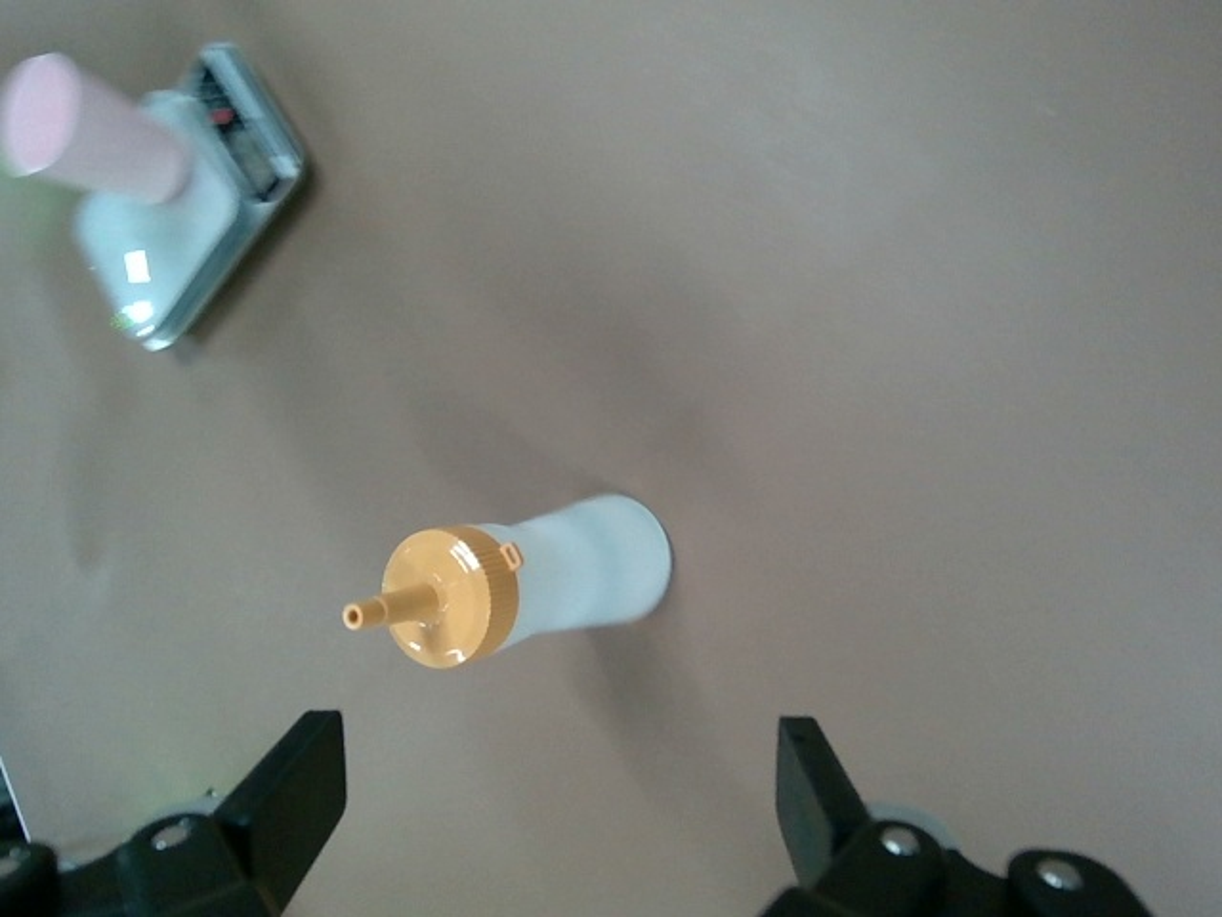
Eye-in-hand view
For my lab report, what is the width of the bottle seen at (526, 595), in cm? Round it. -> 5 centimeters
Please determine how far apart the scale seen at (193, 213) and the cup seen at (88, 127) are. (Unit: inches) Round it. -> 3 inches
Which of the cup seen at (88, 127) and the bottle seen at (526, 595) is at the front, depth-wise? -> the bottle
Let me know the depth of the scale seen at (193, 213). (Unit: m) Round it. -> 0.54 meters
